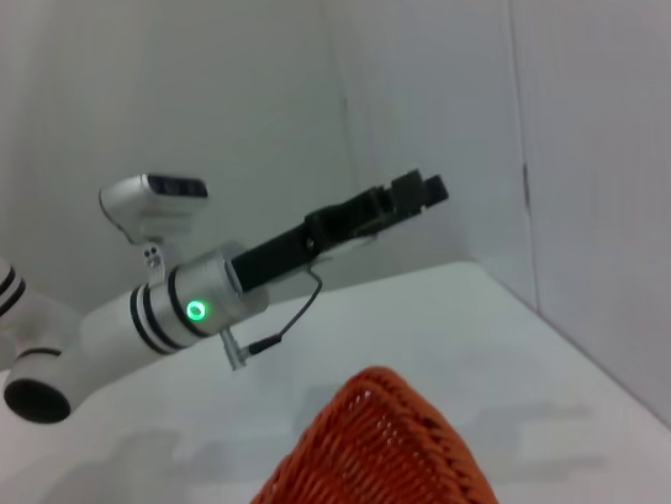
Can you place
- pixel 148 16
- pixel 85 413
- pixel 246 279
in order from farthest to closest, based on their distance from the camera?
pixel 148 16 → pixel 85 413 → pixel 246 279

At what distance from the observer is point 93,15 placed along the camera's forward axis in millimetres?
1021

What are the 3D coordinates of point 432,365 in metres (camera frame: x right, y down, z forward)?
(0.088, 0.102, 0.680)

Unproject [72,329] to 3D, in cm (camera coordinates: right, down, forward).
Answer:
(-17.8, 5.2, 50.9)

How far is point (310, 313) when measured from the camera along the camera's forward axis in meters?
0.827

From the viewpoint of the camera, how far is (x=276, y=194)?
3.905 ft

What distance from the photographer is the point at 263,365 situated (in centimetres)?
74.1

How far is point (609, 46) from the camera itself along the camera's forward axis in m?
0.515

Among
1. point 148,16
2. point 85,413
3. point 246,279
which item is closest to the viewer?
point 246,279

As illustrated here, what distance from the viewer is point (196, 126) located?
1118 millimetres

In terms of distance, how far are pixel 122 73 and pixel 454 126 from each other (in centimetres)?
49.6

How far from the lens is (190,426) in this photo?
0.664 metres

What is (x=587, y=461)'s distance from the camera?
527 millimetres

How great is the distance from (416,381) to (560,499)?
7.30 inches

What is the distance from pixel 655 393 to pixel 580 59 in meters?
0.258

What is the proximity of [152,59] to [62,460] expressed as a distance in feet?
2.010

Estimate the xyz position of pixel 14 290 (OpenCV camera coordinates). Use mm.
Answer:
(-207, 25, 487)

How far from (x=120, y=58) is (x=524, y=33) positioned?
0.629 meters

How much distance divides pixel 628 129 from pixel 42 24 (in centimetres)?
79.1

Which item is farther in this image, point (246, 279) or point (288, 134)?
point (288, 134)

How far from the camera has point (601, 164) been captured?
573 millimetres

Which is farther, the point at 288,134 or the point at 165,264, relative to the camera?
the point at 288,134
